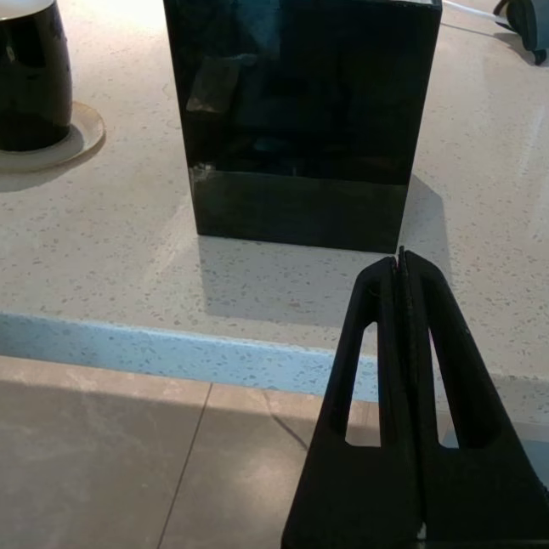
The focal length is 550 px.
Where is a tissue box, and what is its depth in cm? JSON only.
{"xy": [301, 57], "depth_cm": 25.8}
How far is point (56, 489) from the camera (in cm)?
109.3
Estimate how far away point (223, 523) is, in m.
1.081
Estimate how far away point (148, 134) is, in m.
0.440
